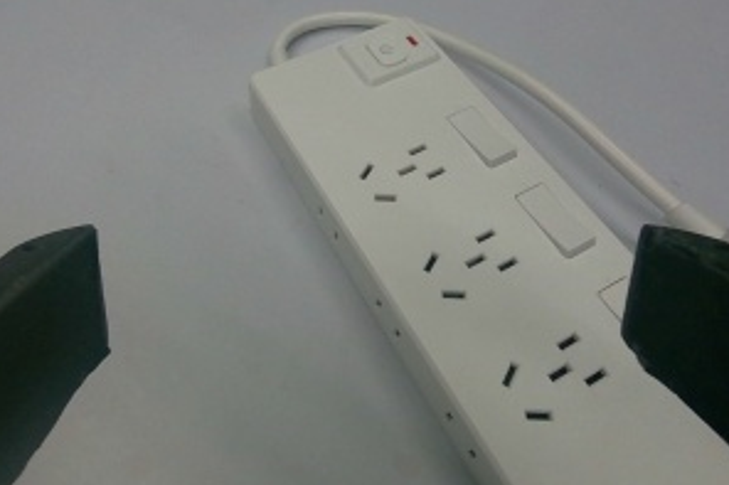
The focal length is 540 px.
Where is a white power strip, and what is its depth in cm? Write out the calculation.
Position in the image: (488, 264)
Endpoints: (396, 344), (597, 220)
Size in the image = √((597 - 396)² + (344 - 220)²) = 236 px
Real size ≈ 8.6 cm
Depth = focal length · real size / size in the image = 540 · 8.6 / 236 = 19.7 cm
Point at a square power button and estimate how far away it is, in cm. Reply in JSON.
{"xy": [390, 50], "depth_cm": 23.9}
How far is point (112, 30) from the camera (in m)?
0.289
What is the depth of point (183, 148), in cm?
24.5
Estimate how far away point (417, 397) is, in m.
0.186
